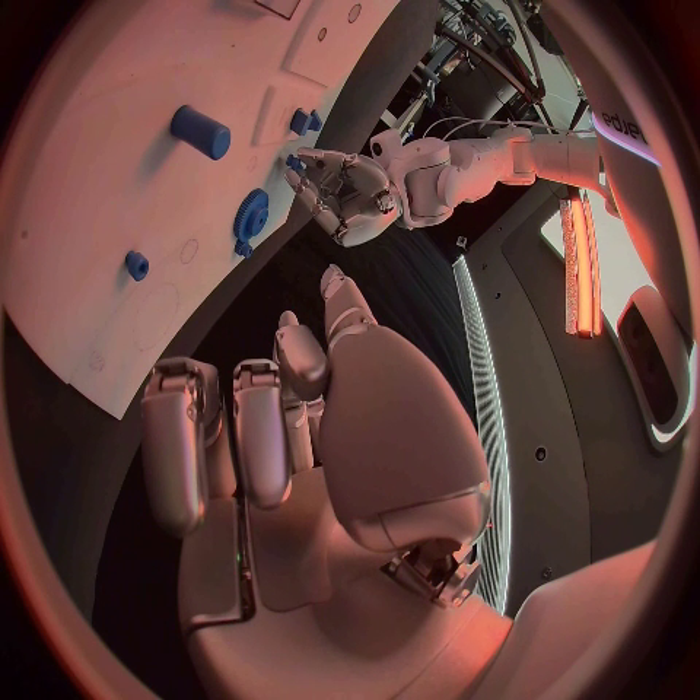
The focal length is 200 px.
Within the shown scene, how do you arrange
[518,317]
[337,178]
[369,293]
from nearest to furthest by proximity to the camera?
[337,178], [369,293], [518,317]

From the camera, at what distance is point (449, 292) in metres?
2.098

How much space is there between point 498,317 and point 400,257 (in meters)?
1.173

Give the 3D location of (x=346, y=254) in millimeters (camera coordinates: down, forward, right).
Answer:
(-431, 1058, 9)

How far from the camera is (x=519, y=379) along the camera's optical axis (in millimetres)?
1230

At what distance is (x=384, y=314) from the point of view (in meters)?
1.110

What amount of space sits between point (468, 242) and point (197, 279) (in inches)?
125.71

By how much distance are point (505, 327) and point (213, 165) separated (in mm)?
2194

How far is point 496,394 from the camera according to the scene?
1.387 meters

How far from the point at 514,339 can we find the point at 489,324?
1.169 ft

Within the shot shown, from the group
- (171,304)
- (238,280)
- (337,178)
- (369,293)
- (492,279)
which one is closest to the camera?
(171,304)

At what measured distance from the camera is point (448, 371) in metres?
1.400

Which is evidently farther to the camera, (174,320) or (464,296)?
(464,296)

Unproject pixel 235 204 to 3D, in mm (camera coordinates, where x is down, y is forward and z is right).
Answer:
(-136, 185, -128)

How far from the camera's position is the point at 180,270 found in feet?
0.499

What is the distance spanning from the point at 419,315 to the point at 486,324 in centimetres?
103.0

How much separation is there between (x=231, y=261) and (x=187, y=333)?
0.360 ft

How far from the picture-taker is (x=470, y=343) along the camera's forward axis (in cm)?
188.9

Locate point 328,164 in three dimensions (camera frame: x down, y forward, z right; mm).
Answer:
(-181, 199, -19)

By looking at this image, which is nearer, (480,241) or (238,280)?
(238,280)

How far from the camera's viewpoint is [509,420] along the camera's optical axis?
1186 mm

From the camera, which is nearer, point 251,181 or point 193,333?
point 251,181

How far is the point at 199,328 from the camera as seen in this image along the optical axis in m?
0.274
